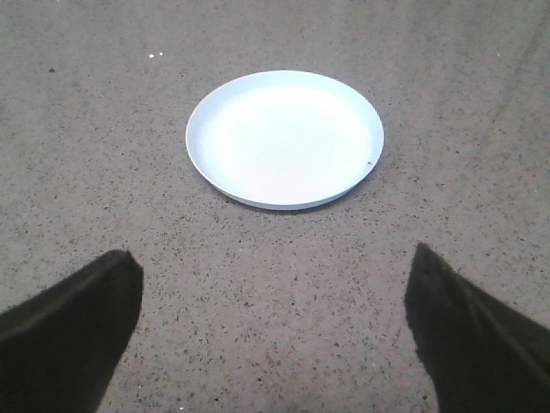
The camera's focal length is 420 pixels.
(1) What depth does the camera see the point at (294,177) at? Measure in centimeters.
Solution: 38.2 centimeters
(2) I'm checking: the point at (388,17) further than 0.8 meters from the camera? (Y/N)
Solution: N
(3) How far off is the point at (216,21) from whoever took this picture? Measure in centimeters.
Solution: 56.6 centimeters
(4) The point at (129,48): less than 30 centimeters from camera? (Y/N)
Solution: N
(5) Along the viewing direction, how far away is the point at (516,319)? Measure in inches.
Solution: 3.0 inches
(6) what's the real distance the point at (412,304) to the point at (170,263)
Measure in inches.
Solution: 9.8 inches
